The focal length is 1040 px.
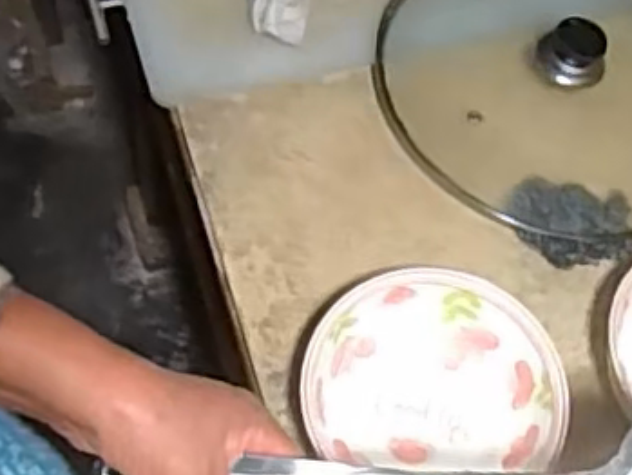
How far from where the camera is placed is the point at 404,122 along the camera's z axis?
0.833 m

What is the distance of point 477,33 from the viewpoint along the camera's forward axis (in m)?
0.869

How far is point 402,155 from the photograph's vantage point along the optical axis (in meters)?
0.826

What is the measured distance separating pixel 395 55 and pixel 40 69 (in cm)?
90.4

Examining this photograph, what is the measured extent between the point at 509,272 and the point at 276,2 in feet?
0.937

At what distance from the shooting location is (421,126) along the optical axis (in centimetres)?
83.0

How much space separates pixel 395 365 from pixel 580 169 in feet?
0.762

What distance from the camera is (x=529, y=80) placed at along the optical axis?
0.851 metres

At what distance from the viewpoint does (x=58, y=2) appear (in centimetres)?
164.2

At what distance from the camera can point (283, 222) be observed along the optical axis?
795 millimetres

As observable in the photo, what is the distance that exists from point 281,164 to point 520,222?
18.9 cm

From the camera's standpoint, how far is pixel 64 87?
5.291ft

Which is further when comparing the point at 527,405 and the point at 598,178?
the point at 598,178

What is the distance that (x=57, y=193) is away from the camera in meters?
1.548

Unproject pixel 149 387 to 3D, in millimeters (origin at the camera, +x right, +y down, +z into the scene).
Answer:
(-79, 71, 493)

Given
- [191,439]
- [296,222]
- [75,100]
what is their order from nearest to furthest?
[191,439] → [296,222] → [75,100]

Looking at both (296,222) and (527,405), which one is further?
(296,222)

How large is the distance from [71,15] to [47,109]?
0.523 feet

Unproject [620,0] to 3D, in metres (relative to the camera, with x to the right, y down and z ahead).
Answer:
(0.259, -0.202, 0.900)

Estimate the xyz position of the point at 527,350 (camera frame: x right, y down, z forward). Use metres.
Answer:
(0.147, 0.078, 0.724)

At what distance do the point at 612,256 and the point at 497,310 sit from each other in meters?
0.123

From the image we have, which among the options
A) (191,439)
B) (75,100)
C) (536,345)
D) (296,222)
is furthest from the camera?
(75,100)

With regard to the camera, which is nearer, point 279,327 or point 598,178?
point 279,327
